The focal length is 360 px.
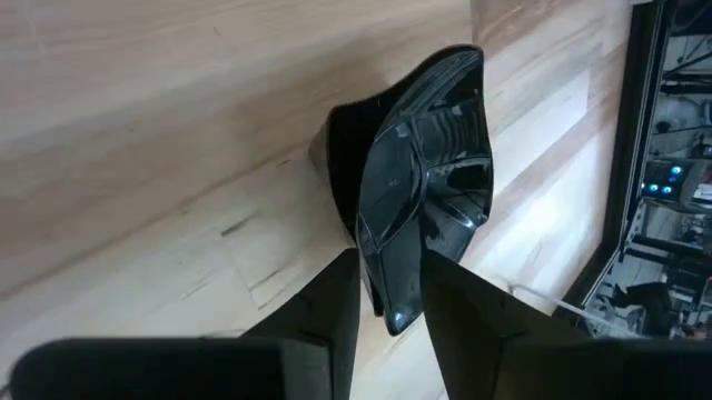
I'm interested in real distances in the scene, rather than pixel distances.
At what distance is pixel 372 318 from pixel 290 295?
0.199ft

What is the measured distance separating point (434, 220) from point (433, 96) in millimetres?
47

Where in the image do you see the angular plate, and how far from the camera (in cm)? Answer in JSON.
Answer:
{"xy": [429, 179], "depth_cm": 13.9}

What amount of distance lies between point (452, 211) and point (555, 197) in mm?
248

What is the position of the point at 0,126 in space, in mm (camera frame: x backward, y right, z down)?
(-84, -84, -18)

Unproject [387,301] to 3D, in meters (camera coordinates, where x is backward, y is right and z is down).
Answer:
(-0.131, 0.011, 0.036)

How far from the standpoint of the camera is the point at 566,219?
15.02 inches

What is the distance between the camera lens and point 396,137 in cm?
12.2

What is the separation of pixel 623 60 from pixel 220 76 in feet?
1.46

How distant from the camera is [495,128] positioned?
9.33 inches

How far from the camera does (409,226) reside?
135mm

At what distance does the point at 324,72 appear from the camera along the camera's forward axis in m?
0.14

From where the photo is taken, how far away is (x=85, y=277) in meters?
0.10

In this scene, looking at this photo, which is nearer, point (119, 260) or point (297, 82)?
point (119, 260)

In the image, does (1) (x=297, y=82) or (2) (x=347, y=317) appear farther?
(1) (x=297, y=82)

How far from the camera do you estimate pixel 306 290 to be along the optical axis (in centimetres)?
7.7

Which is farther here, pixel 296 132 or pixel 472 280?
pixel 296 132

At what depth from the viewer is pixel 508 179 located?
0.27 m
